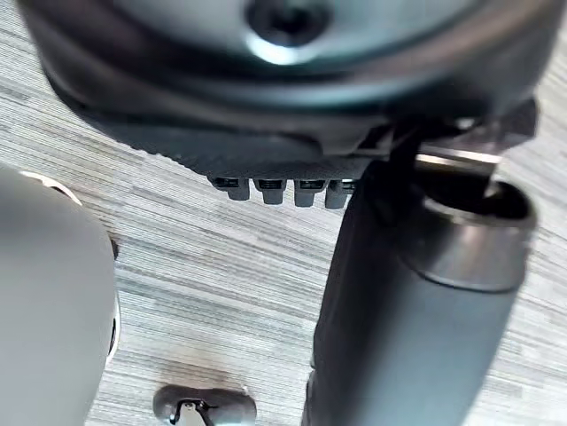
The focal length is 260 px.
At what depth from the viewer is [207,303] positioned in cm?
54.0

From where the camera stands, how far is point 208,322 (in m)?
0.536

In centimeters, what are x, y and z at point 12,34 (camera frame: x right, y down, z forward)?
(-55.8, -38.6, 49.6)

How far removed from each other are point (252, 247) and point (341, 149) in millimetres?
526

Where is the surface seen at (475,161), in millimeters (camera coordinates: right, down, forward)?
(33, -12, 47)

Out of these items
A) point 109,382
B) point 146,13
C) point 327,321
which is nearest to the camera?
point 146,13

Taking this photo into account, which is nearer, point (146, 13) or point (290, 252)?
point (146, 13)

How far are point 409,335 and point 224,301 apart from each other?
542 mm

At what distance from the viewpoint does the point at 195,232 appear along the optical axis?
0.545 m

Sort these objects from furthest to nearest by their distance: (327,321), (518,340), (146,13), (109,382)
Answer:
(518,340) → (109,382) → (327,321) → (146,13)

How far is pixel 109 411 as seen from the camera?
47.7 centimetres

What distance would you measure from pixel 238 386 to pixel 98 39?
0.606 m

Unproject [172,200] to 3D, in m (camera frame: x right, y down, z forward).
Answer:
(-0.248, -0.057, 0.541)

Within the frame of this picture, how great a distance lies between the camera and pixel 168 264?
0.530 metres

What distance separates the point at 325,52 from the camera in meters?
0.040

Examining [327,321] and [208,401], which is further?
[208,401]

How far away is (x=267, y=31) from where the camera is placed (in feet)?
0.125

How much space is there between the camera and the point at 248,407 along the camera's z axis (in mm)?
513

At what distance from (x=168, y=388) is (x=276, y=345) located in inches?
8.40

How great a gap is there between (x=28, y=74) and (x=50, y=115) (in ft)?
0.332

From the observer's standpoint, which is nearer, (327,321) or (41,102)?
(327,321)

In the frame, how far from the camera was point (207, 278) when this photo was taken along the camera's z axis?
0.545 m

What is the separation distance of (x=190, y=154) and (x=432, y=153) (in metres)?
0.054
